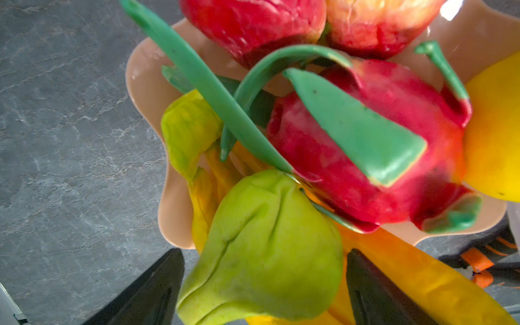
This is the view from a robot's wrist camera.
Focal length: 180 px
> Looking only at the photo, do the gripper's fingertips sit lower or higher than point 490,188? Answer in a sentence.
In the photo, the gripper's fingertips appear lower than point 490,188.
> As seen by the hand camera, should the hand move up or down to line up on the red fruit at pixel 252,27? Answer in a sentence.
Shift up, then it points at the red fruit at pixel 252,27.
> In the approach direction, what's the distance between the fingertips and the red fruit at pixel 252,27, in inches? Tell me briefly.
1.2 inches or so.
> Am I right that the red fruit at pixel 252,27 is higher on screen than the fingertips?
Yes.
